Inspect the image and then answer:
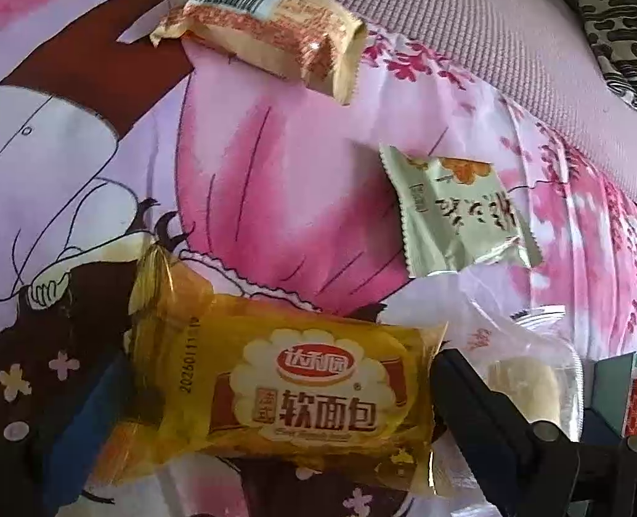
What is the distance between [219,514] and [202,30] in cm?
20.0

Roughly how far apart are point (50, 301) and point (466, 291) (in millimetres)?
173

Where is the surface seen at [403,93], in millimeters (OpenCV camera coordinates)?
(51, -95, 202)

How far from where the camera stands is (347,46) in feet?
0.514

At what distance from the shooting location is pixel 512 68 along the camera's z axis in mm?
284

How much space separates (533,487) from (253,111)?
166 mm

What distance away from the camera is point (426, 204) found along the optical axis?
164 millimetres

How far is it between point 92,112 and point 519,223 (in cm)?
20.7

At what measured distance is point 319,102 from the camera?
0.175 metres

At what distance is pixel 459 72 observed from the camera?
0.240m

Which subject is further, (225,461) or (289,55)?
(289,55)

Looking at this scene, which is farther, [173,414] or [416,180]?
[416,180]

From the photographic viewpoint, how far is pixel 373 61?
204 millimetres

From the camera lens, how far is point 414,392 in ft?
0.323

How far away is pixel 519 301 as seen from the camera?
0.593 ft

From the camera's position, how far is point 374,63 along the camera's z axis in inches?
8.01

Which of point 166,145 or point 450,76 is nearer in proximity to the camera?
point 166,145

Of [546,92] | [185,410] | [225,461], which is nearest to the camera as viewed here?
[185,410]

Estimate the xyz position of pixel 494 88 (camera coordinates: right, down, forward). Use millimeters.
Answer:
(143, -132, 255)

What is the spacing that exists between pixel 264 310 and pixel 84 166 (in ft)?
0.288

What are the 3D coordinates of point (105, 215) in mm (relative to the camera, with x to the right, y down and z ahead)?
(-75, -15, 118)

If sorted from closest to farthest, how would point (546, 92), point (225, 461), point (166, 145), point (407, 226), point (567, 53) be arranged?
1. point (225, 461)
2. point (166, 145)
3. point (407, 226)
4. point (546, 92)
5. point (567, 53)

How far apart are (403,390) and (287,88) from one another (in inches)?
5.65
